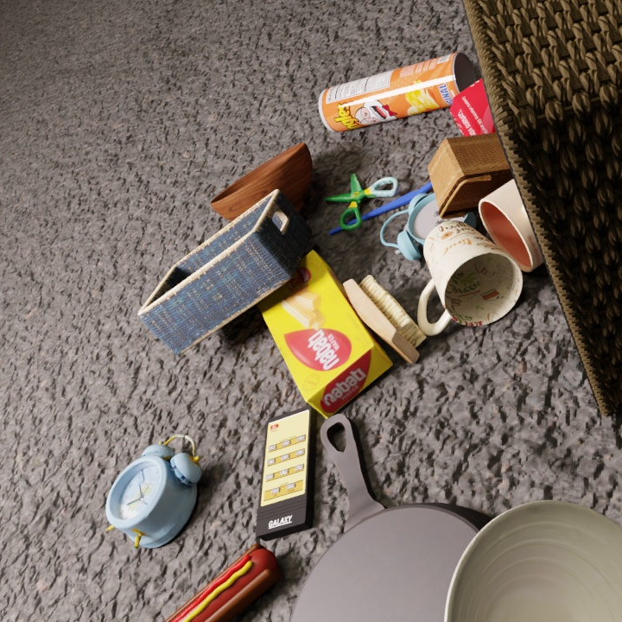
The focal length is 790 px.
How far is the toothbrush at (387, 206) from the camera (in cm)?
96.3
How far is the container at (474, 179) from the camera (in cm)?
81.8
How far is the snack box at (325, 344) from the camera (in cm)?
86.8
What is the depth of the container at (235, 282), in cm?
94.1
